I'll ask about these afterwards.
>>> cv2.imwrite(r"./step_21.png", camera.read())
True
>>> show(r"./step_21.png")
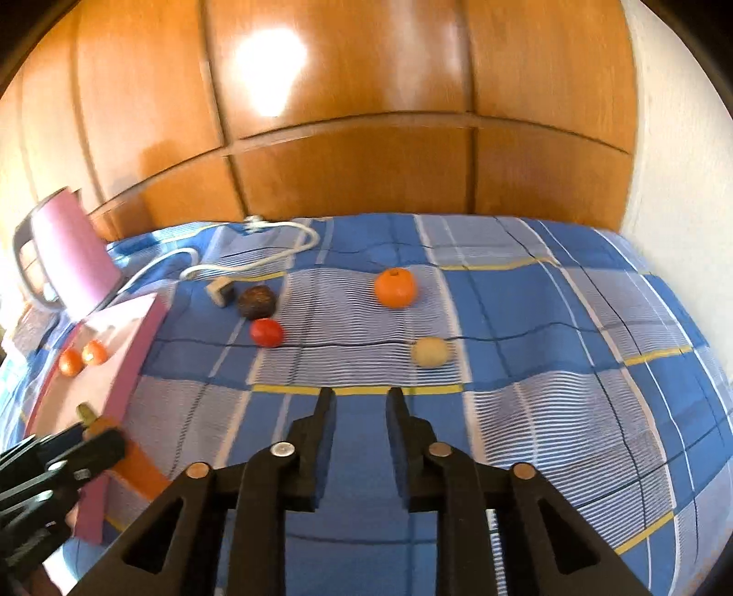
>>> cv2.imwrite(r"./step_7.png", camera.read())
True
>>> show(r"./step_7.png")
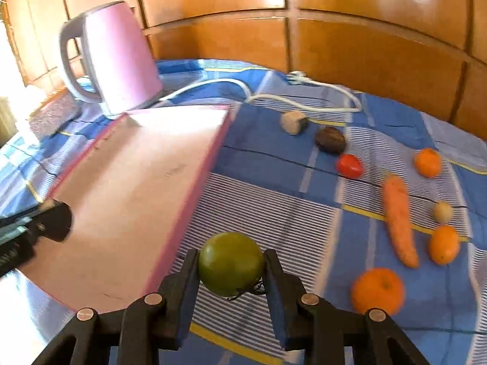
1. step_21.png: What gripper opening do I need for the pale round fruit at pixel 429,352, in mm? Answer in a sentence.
Width-wise, the pale round fruit at pixel 429,352 comes in at 23 mm.
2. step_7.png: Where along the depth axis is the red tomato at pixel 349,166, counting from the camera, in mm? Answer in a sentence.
The camera depth at the red tomato at pixel 349,166 is 225 mm.
